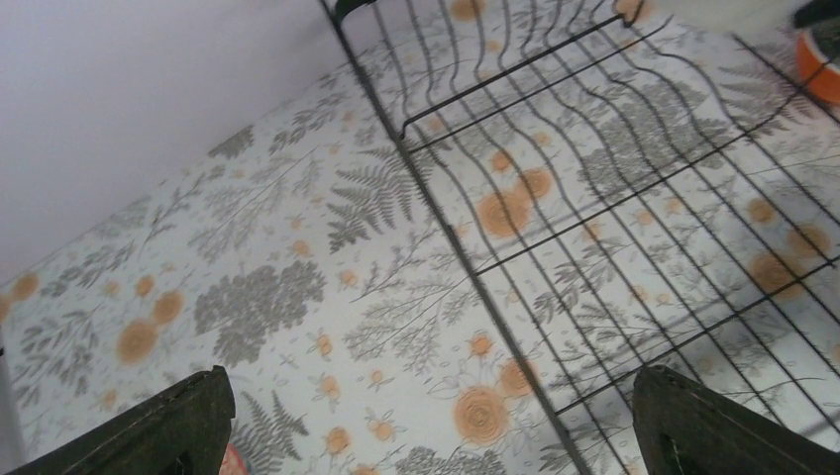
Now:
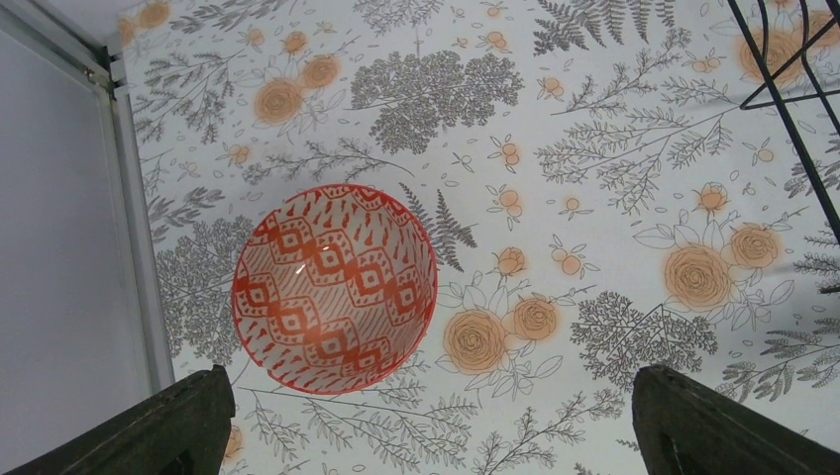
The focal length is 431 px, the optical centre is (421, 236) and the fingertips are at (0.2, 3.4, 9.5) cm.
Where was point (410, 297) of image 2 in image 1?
out of view
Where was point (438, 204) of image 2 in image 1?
[274, 403]
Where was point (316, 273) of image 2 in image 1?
out of view
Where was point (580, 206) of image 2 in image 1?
[384, 376]
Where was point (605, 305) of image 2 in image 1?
[416, 460]
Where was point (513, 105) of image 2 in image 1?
[320, 301]
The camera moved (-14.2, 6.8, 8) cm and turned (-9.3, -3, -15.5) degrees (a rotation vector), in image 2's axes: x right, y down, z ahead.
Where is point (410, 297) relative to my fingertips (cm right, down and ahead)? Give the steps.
In image 1: out of view, so can't triangulate
Depth by eye ~ 26.8 cm
Right of the camera = (x - centre x) * depth / focal length = (410 - 421) * 26.8 / 431 = -0.7 cm
Down from the camera = (y - centre y) * depth / focal length = (297 - 236) * 26.8 / 431 = 3.8 cm
Offset = (right, down, depth) - fingertips = (-0.7, 3.8, 26.8) - (0.2, 3.4, 9.5) = (-0.9, 0.4, 17.3) cm
If I closed now, would that point be between the fingertips? no
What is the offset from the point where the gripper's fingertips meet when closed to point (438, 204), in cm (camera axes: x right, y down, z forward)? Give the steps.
In image 1: (274, 403)
Lens distortion: small
Corrected for the turn = (274, 403) rotated by (9.3, 3, 15.5) degrees = (276, 286)
Shift in x = 276 - 438 = -162 px
Pixels from centre = 276 - 421 = -145 px
Depth = (focal length * move right - pixels from centre * move ahead) / shift = (431 * (-14.2) - (-145) * 8) / (-162) = (-6120.2 - (-1160)) / (-162) = -4960.2 / (-162) = 30.6 cm
Right of the camera = (x - centre x) * depth / focal length = (438 - 421) * 30.6 / 431 = 1.2 cm
Down from the camera = (y - centre y) * depth / focal length = (204 - 236) * 30.6 / 431 = -2.3 cm
Offset = (right, down, depth) - fingertips = (1.2, -2.3, 30.6) - (0.2, 3.4, 9.5) = (1.0, -5.7, 21.1) cm
If I closed now, would that point be between the fingertips? no
